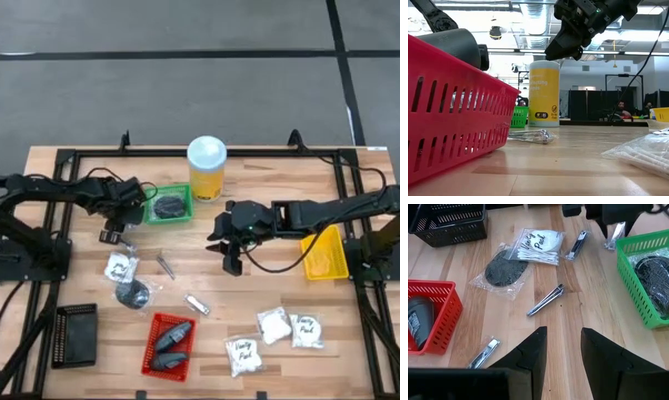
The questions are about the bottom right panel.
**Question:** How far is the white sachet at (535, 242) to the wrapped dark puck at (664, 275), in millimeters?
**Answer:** 231 mm.

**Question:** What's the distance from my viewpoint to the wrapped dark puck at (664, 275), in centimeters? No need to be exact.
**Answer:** 25 cm.

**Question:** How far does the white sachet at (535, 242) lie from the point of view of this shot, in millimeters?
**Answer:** 352 mm.

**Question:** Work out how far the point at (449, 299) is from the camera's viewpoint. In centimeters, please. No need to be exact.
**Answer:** 27 cm.

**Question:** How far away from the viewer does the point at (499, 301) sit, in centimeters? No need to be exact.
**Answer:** 32 cm.

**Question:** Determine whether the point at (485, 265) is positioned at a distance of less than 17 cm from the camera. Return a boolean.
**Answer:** False

